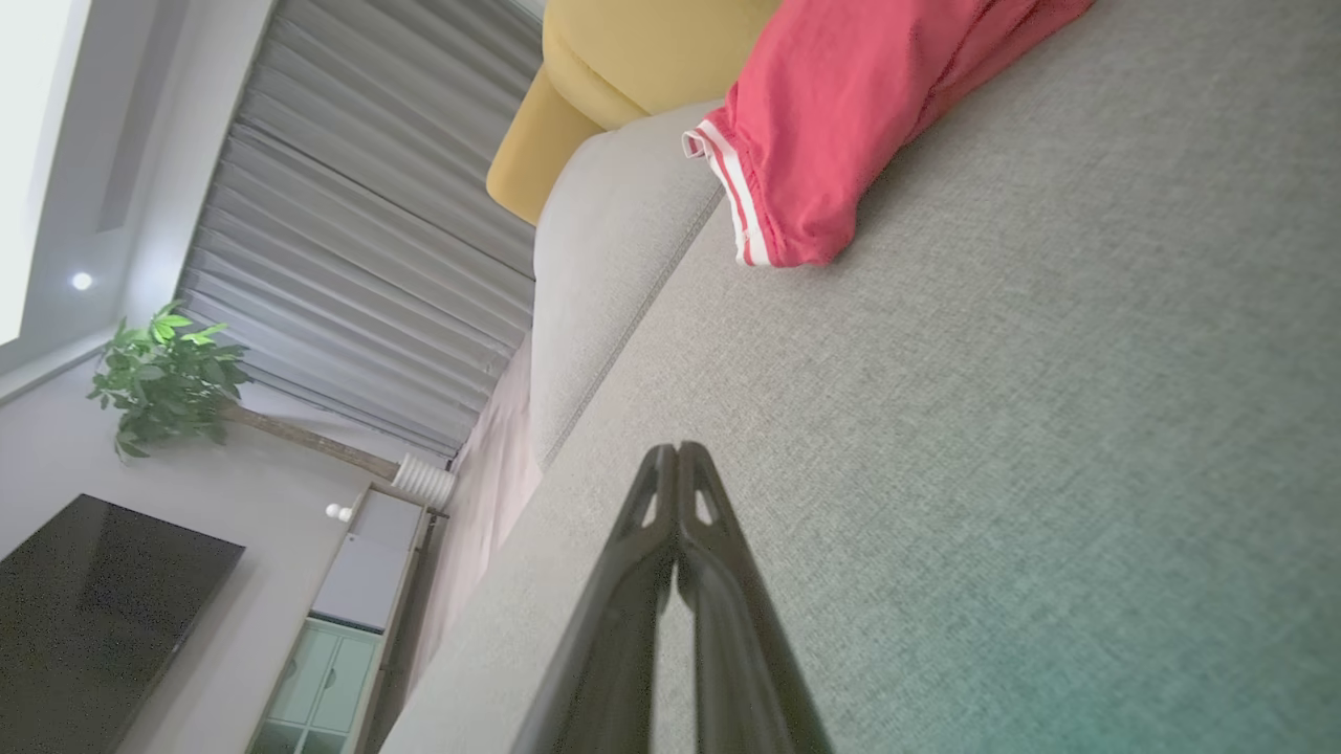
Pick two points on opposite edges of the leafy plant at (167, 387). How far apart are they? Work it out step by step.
Real size ~ 71.8 cm
Opposite edges: (154, 314), (178, 440)
Size in pixels = sqrt((178 - 154)**2 + (440 - 314)**2) = 128 px
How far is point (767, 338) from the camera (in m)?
0.23
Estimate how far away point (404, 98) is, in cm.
301.2
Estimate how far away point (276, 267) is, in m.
3.26
